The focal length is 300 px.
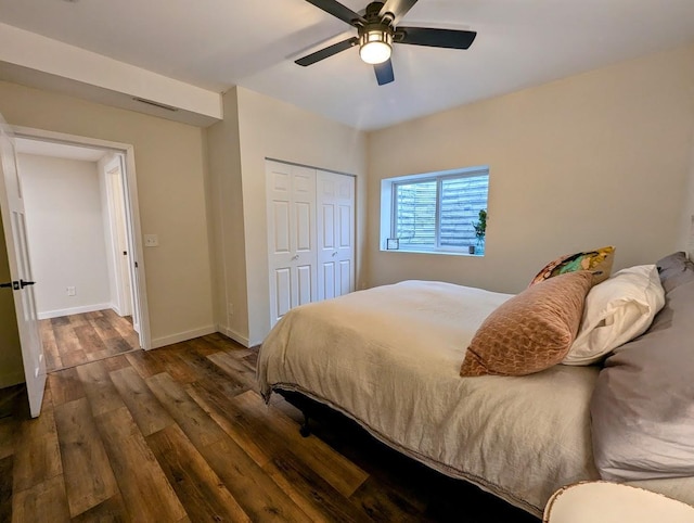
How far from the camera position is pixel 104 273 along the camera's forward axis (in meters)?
4.48

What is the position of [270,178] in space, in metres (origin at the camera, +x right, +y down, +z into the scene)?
(-0.80, -0.87, 3.11)

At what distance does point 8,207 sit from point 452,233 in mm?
3843

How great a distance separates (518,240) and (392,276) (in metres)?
1.60

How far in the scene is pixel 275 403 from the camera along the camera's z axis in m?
2.11

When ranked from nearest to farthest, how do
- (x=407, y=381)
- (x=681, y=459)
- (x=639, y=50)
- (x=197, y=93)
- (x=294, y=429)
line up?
(x=681, y=459)
(x=407, y=381)
(x=294, y=429)
(x=639, y=50)
(x=197, y=93)

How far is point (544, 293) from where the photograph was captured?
1145mm

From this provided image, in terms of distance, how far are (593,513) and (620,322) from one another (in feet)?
1.99

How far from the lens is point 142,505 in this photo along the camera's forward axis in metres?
1.33

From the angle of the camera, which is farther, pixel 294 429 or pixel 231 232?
pixel 231 232

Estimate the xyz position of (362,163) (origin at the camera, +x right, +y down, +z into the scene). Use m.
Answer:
(0.21, -1.33, 4.02)

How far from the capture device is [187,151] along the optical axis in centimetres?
312

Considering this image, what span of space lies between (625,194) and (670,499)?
8.35 feet

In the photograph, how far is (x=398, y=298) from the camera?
202 centimetres

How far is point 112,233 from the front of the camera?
397 centimetres

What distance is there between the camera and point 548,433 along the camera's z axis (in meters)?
0.87

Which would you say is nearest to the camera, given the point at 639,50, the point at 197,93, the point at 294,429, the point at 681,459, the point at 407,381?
the point at 681,459

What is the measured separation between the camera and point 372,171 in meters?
4.05

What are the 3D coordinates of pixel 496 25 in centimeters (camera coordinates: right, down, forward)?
(96, -151, 191)

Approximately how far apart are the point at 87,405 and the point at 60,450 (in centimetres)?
48

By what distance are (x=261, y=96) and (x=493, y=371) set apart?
10.1 ft
